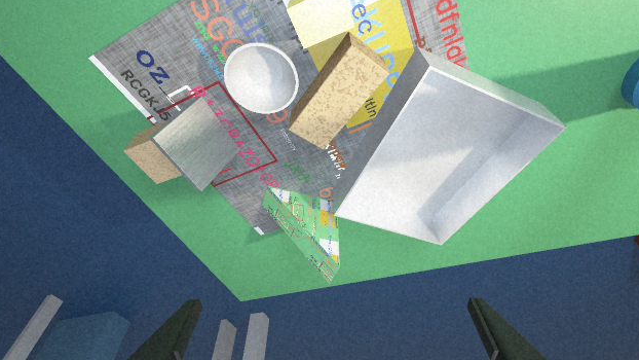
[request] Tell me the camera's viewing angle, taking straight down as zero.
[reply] 42 deg
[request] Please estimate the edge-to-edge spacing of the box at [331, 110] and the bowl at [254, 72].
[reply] 0.013 metres
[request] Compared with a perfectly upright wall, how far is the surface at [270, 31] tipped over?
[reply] 90 deg
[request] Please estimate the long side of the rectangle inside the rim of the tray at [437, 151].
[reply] 0.229 metres
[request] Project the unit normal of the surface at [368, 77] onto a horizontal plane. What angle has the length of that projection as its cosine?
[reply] 90 deg
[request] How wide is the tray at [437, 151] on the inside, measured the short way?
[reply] 0.180 metres
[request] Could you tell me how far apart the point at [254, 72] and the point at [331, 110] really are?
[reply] 0.101 metres
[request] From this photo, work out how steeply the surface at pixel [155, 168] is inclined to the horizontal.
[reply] 0 deg
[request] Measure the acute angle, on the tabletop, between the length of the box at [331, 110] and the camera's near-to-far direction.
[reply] 34 deg
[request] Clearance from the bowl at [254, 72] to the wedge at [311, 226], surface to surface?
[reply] 0.148 metres
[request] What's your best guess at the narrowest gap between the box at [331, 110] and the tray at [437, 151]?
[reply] 0.028 metres
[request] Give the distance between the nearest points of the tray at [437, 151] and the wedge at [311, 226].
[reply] 0.024 metres
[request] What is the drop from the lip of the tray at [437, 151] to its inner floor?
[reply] 0.053 metres
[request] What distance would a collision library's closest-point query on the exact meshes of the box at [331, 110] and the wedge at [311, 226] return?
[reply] 0.123 metres
